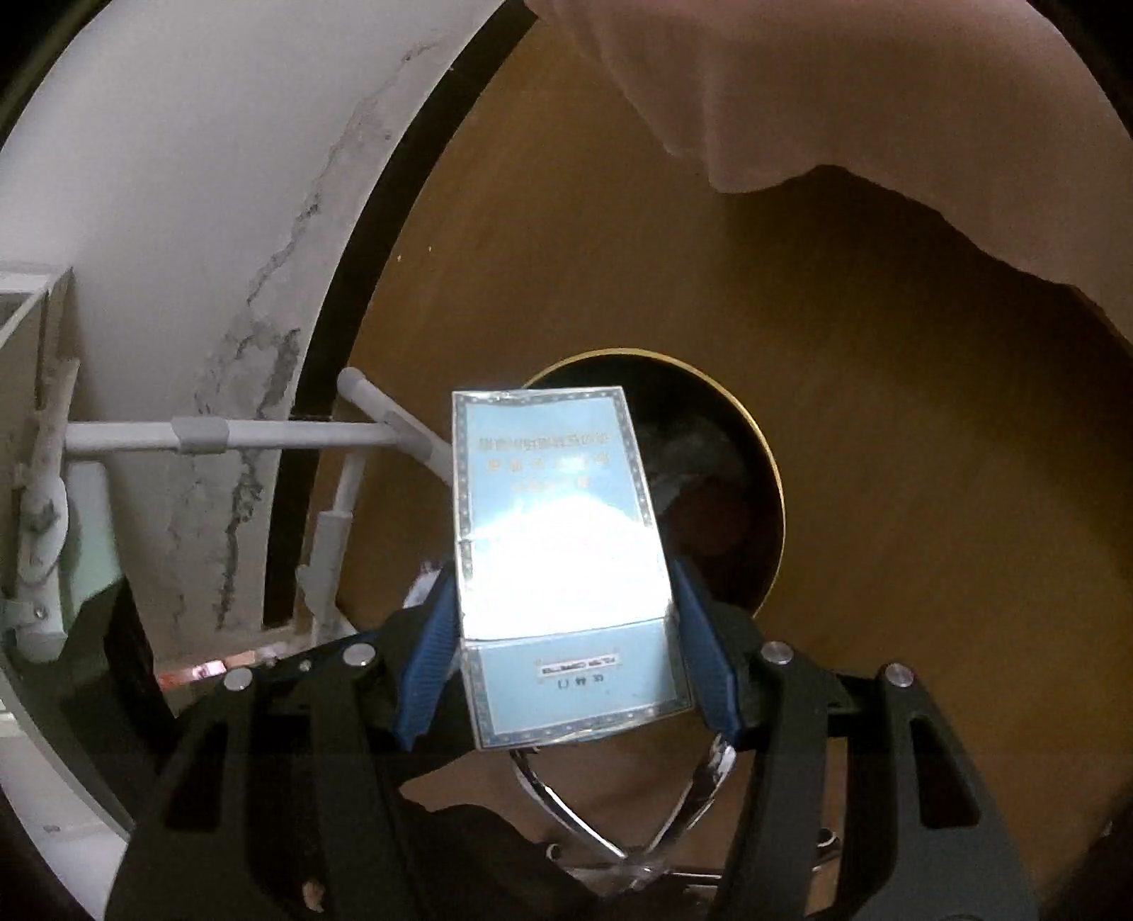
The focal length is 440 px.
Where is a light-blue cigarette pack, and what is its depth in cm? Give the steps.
Position in the image: (559, 538)
Endpoints: (456, 577), (661, 541)
Size in the image = sqrt((661 - 456)^2 + (577 - 541)^2) = 208 px
Physical size: about 5.7 cm
Distance from the camera = focal length * physical size / size in the image = 440 * 5.7 / 208 = 12.1 cm
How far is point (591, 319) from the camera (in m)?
0.557
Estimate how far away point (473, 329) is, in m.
0.660
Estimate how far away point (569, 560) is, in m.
0.114
